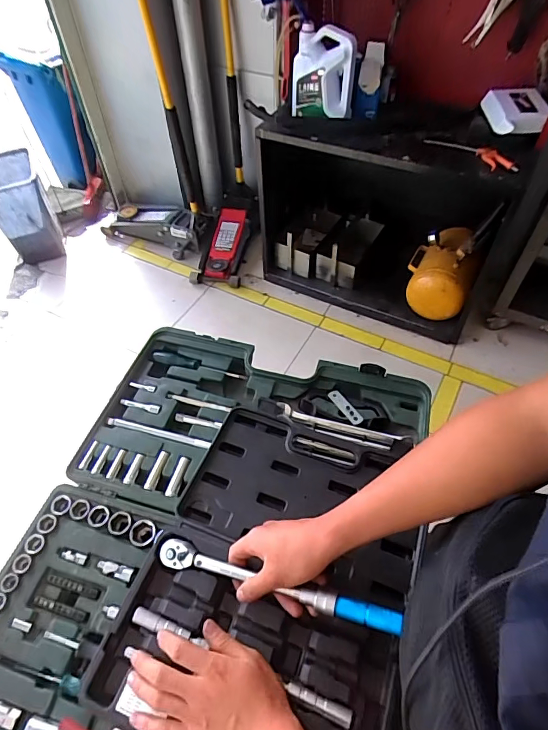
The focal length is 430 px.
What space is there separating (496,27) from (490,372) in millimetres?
1189

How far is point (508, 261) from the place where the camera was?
171.0 cm

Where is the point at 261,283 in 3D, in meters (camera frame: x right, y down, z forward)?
(-0.061, -0.406, 2.136)

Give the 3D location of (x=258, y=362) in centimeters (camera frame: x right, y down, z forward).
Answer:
(-6.9, -1.1, 190.6)

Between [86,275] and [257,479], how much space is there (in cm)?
195.9

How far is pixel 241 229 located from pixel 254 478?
70.35 inches

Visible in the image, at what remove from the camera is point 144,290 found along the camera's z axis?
2084 mm

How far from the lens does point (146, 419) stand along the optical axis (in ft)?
2.384

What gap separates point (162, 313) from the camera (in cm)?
198.9

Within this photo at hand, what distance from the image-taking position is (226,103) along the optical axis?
6.866ft

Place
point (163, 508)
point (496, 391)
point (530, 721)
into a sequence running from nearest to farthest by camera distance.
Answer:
point (530, 721), point (163, 508), point (496, 391)

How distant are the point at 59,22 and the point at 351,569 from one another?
2.472m

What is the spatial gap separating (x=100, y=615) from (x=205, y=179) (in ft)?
7.231

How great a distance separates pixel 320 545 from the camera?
0.461 m

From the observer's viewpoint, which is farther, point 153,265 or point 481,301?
point 153,265

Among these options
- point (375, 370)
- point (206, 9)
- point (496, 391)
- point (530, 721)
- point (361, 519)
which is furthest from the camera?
point (206, 9)

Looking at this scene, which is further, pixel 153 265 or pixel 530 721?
pixel 153 265

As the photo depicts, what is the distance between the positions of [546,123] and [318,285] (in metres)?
1.044

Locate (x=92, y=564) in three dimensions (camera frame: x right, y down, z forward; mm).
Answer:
(-249, 273, 584)

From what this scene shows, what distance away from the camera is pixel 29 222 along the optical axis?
6.656ft

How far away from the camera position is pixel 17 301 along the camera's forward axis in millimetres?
2076

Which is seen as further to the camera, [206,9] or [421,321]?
[206,9]

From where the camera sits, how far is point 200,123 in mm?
2098
